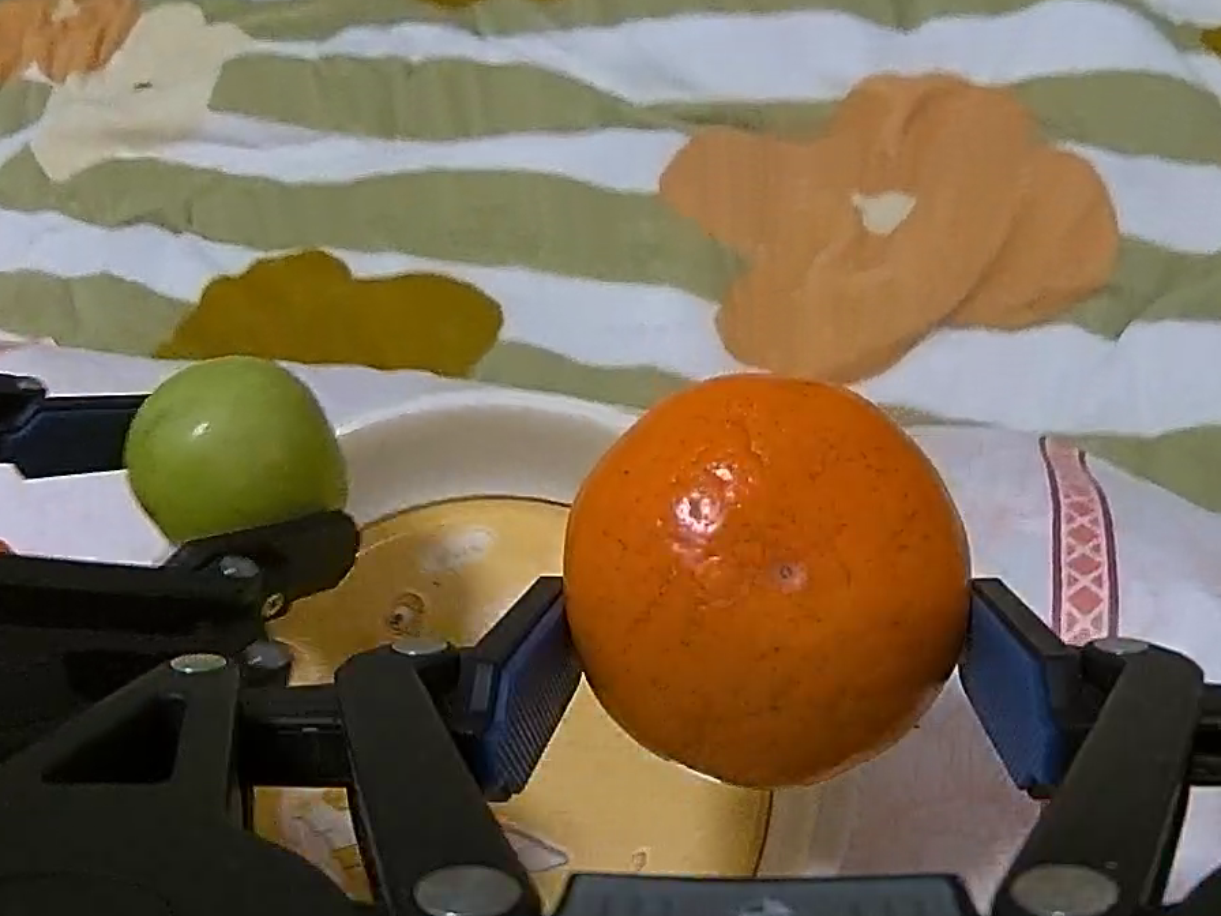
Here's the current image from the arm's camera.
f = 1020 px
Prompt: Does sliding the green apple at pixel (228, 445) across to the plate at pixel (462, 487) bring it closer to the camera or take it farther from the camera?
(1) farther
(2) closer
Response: 1

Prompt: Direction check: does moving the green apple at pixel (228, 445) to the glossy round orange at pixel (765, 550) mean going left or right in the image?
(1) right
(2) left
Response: 1

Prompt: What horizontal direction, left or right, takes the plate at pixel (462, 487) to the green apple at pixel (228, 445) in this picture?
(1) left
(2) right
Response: 1

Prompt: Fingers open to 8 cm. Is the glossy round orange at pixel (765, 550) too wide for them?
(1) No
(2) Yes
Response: 1

